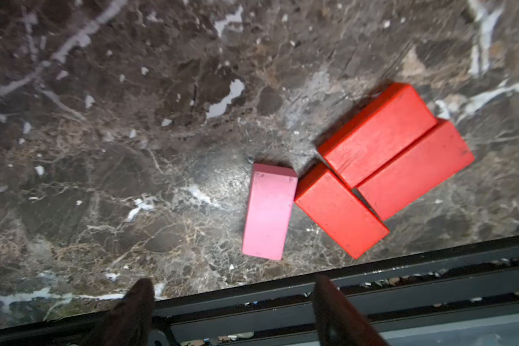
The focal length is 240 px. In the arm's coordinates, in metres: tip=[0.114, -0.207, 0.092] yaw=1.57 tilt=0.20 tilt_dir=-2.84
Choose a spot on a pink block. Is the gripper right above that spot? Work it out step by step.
Pink block: at (269, 212)
Where the gripper would land: (238, 196)
Gap right in the image ≈ 0.021 m
Gap up in the image ≈ -0.003 m
Image right, in the arm's axes = (cos(yaw), sin(yaw)) = (cos(1.57), sin(1.57)) = (0.001, 1.000)
Image up, in the arm's axes = (-sin(yaw), cos(yaw)) = (-1.000, 0.001)
Move = gap right · image right + gap up · image up = 0.021 · (0.001, 1.000) + (-0.003) · (-1.000, 0.001) = (0.003, 0.021) m
New position = tip + move = (0.114, -0.207) + (0.003, 0.021) = (0.117, -0.186) m
Distance to move = √(0.003² + 0.021²) = 0.021 m
Lined up (within 0.02 m)? 0.021 ≥ 0.02, so no
